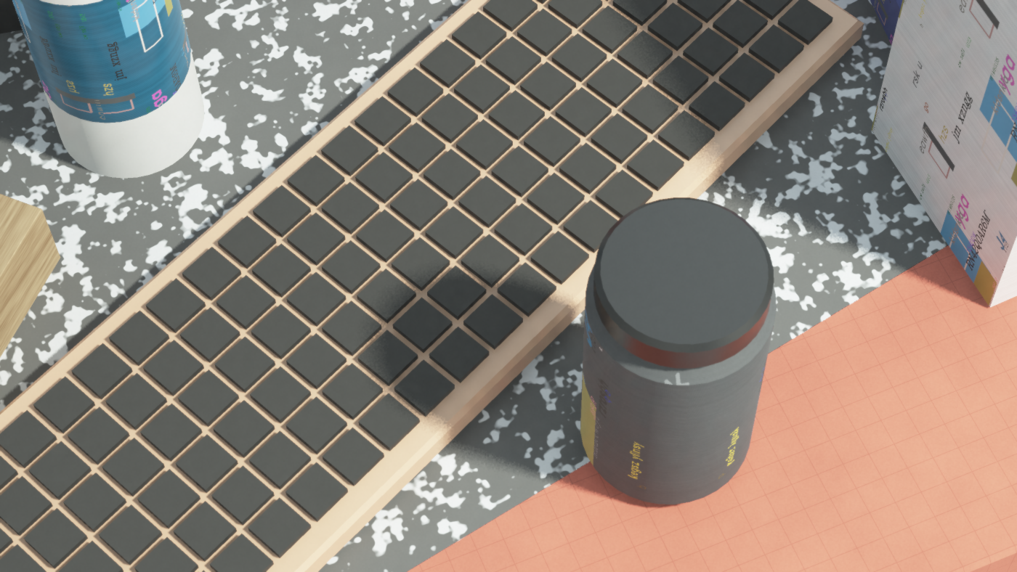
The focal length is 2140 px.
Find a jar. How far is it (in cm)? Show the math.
Pixel: (675, 348)
Opposite edges: (584, 332), (764, 368)
Span in pixels = sqrt((764 - 584)^2 + (368 - 332)^2) = 184 px
Physical span: about 6.2 cm
Depth = focal length * physical span / span in pixels = 2140 * 6.2 / 184 = 72.1 cm
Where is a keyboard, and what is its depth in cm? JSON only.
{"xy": [386, 282], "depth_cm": 82.1}
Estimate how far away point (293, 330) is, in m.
0.811
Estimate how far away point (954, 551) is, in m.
0.782
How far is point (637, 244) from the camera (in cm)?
70.6
